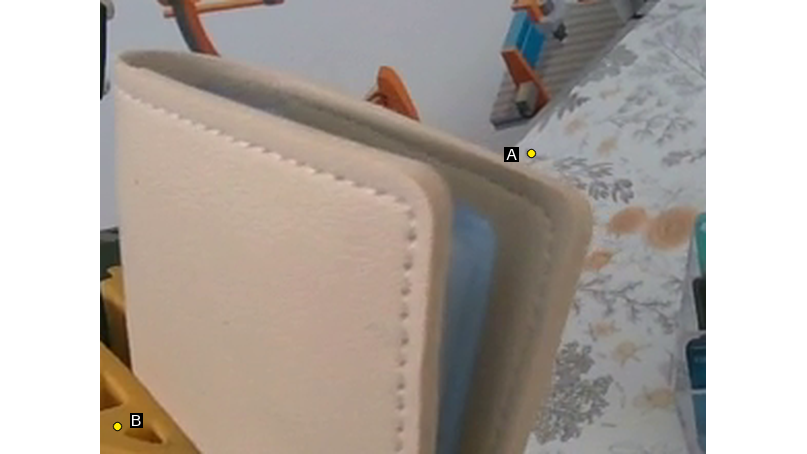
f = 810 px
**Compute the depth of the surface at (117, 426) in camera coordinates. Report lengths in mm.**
135

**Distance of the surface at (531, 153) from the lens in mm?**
728

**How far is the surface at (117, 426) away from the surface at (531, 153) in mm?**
622

